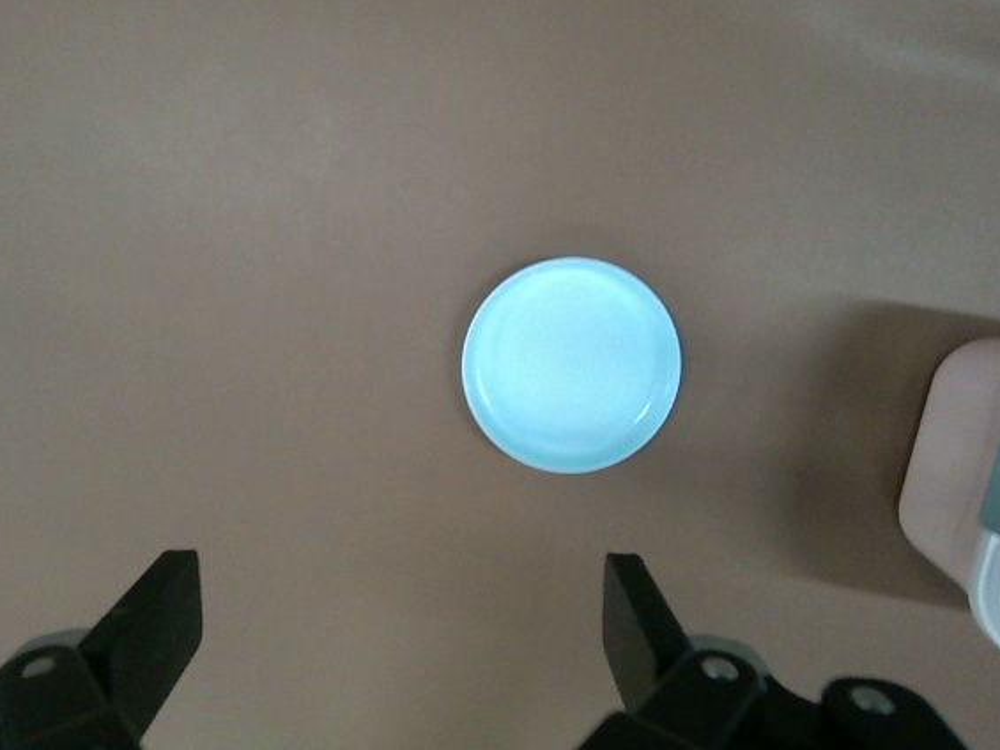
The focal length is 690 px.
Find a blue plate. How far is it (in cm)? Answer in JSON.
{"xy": [572, 365], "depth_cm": 60.0}
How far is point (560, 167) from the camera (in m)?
0.588
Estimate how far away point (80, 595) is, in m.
0.662
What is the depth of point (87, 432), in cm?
64.1
